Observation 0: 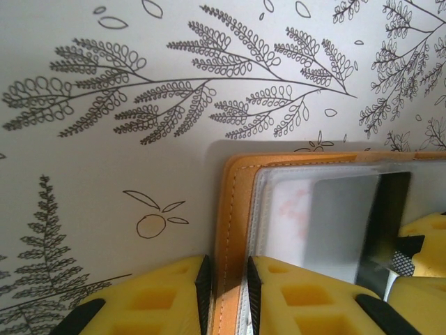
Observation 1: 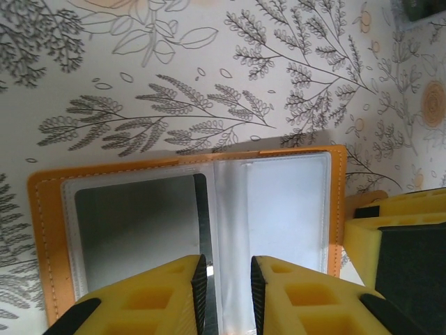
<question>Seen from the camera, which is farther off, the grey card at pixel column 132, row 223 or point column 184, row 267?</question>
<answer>The grey card at pixel column 132, row 223 is further.</answer>
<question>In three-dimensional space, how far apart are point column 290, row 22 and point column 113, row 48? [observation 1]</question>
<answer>It comes to 97 mm.</answer>
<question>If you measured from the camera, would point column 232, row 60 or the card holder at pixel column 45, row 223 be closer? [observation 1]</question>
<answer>The closer one is the card holder at pixel column 45, row 223.</answer>
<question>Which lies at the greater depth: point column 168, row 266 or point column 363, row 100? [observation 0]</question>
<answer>point column 363, row 100</answer>
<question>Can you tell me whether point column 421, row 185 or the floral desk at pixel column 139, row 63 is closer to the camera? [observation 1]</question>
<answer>The floral desk at pixel column 139, row 63 is in front.</answer>
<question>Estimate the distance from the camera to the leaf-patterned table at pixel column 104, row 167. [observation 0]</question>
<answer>Looks like 70 mm.</answer>
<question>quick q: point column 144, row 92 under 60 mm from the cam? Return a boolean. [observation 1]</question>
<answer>false</answer>
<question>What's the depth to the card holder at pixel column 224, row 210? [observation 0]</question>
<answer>The depth is 85 mm.</answer>
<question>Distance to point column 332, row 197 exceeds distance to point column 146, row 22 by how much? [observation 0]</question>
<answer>Point column 332, row 197 is 38 mm farther back.</answer>
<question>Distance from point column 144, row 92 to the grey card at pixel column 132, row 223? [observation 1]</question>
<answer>approx 57 mm</answer>
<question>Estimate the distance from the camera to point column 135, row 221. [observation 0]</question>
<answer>Roughly 78 mm from the viewpoint.</answer>
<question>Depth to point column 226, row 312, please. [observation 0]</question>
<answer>Somewhere near 95 mm.</answer>
